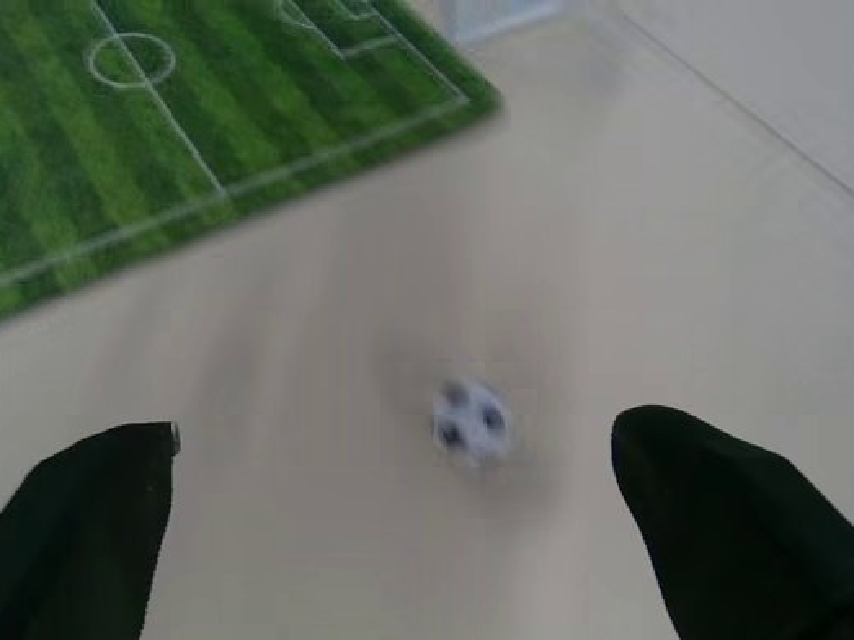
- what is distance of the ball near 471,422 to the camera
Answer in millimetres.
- Roughly 189 mm.
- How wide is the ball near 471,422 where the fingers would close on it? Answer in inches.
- Something like 0.9 in.
